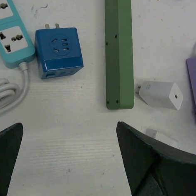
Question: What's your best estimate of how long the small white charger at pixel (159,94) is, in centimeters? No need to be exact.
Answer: 8 cm

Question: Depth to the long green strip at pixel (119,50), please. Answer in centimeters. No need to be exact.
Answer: 27 cm

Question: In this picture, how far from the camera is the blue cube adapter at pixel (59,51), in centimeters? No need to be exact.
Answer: 22 cm

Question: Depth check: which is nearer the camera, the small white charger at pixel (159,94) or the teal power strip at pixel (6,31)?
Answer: the teal power strip

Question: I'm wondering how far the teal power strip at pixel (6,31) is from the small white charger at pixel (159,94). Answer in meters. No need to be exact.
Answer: 0.26 m

